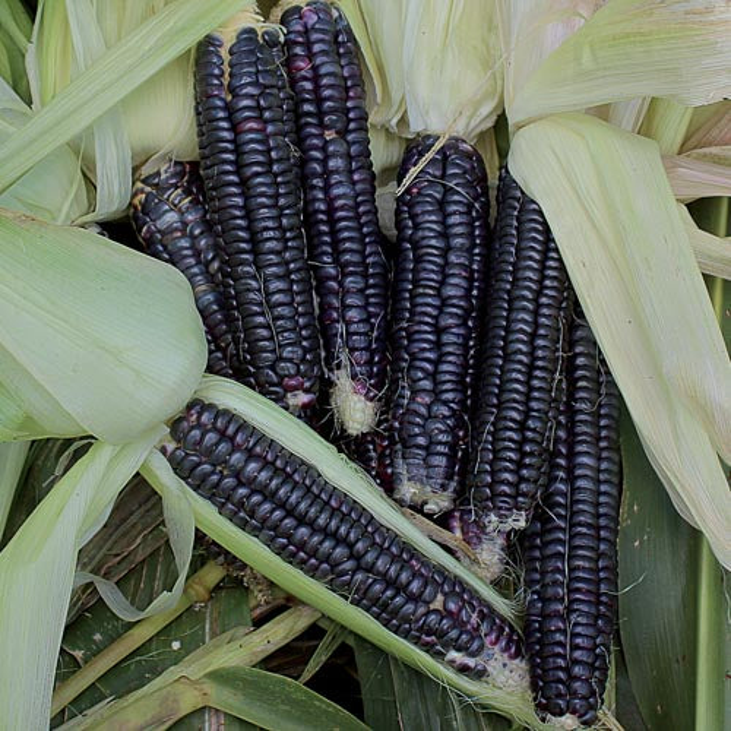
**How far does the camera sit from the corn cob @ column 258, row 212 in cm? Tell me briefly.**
I'd estimate 62.3 centimeters.

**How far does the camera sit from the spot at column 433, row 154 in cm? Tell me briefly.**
I'd estimate 64.3 centimeters.

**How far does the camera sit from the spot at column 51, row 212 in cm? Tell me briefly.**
I'd estimate 62.4 centimeters.

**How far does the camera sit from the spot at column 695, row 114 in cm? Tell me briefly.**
I'd estimate 65.6 centimeters.

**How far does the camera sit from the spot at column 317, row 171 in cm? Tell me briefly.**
I'd estimate 64.0 centimeters.

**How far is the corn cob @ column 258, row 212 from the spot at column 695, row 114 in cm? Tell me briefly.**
Roughly 20.8 centimeters in a straight line.

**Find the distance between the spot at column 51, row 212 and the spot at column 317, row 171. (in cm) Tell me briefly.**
Best guess: 11.9 centimeters.

